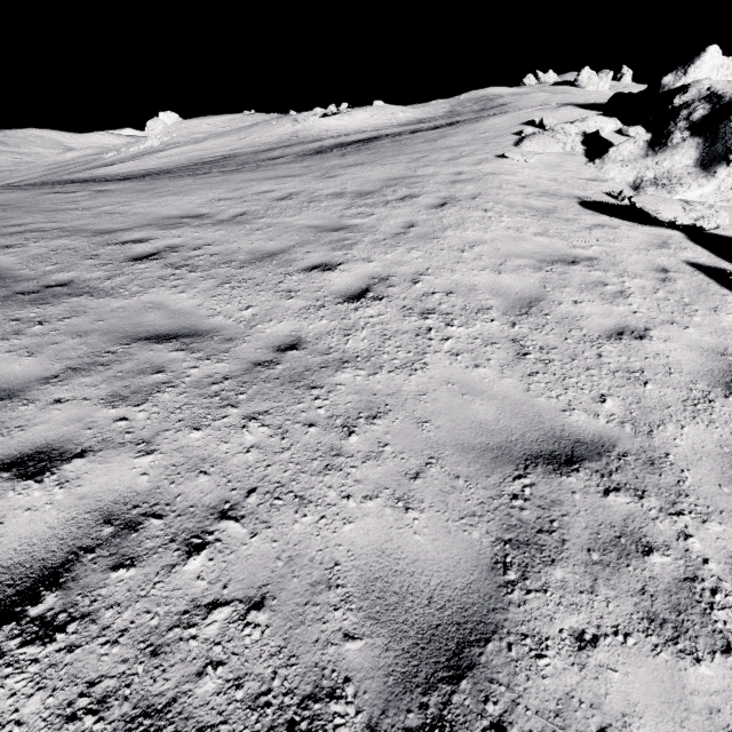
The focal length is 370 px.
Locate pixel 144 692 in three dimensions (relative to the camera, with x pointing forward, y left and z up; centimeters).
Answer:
(161, 98, -144)

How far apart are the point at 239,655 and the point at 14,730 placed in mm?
882

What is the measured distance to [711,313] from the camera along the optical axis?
467 centimetres

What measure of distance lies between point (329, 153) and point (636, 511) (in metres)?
17.4

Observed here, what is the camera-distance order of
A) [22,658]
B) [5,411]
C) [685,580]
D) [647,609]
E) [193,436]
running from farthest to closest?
1. [5,411]
2. [193,436]
3. [685,580]
4. [647,609]
5. [22,658]

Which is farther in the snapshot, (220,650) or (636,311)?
(636,311)

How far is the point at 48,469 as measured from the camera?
101 inches

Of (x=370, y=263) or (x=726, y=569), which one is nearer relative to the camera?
(x=726, y=569)

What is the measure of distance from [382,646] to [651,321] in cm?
479

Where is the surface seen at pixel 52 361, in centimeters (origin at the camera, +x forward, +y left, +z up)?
(370, 317, 4)

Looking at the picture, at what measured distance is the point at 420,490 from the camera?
2.54 m

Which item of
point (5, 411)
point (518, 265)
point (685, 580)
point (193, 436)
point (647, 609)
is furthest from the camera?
point (518, 265)

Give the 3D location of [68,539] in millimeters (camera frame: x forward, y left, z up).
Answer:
(2156, 1755, -1021)

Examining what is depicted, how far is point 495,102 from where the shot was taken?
4631 cm

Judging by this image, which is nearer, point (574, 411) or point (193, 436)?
point (193, 436)

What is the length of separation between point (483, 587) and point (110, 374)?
3655mm

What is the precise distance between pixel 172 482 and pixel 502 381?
2969 millimetres

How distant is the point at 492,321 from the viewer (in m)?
4.46

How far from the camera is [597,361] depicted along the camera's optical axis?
387 cm

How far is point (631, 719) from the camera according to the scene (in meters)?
1.59

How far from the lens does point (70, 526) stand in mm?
2221

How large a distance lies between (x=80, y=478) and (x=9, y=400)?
4.59ft

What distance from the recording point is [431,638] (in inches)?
71.6
